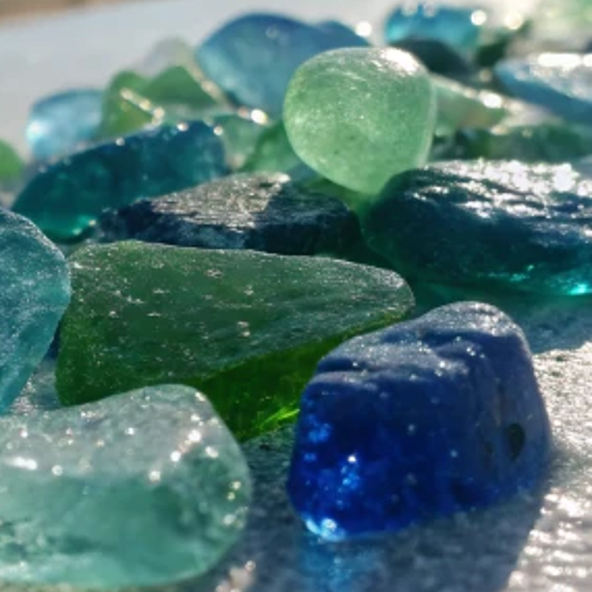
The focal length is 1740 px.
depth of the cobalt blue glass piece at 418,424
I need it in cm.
11.4 centimeters
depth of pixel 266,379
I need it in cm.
13.0 centimeters
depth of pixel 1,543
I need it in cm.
11.0 centimeters
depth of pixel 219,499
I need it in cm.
11.1 centimeters
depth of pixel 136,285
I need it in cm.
14.0 centimeters
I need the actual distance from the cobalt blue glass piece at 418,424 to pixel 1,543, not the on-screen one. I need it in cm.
2.8 centimeters
